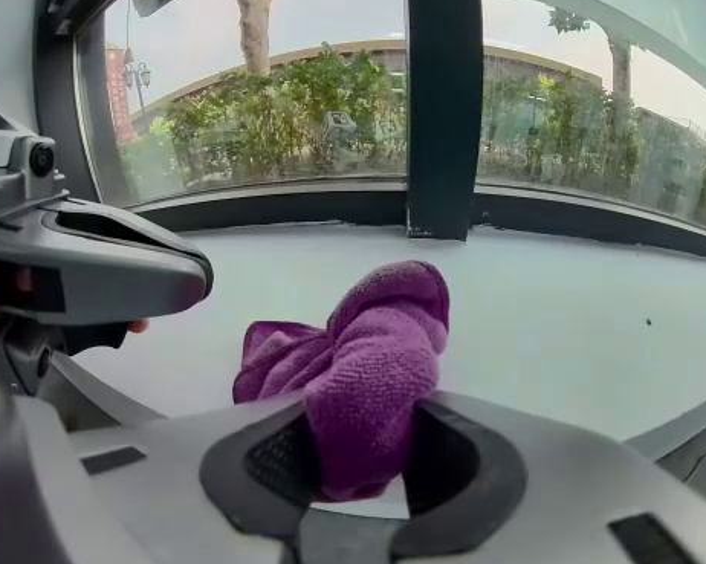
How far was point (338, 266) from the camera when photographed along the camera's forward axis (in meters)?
0.256

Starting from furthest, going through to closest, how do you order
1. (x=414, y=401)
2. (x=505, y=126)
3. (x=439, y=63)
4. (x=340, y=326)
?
(x=505, y=126) > (x=439, y=63) > (x=340, y=326) > (x=414, y=401)

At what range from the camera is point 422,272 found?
0.107 metres

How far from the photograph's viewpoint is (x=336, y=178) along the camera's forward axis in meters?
0.377

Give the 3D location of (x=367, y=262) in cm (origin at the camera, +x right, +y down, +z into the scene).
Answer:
(1.6, -2.2, 25.7)

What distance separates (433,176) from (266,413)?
10.43 inches

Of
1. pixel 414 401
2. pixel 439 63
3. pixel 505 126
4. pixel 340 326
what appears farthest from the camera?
pixel 505 126

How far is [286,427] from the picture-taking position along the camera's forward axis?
2.74 inches

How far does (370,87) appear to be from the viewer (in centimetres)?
29.7

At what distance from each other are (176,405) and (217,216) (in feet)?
1.079

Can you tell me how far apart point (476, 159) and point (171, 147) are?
61.4 centimetres

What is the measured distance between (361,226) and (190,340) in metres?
0.254

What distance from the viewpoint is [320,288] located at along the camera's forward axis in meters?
0.230

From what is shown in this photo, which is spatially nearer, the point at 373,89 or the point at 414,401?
the point at 414,401

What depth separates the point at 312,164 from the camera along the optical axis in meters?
0.387

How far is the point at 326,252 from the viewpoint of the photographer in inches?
11.11

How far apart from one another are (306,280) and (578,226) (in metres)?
0.413

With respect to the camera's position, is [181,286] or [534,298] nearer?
[181,286]

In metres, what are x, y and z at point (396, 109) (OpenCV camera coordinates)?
(0.066, -0.275, 0.309)

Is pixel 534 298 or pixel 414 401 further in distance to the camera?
pixel 534 298

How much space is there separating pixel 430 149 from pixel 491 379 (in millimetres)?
232

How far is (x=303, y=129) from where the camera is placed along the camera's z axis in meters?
0.357

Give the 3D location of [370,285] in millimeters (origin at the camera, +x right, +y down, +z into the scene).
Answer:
(8, 1, 107)
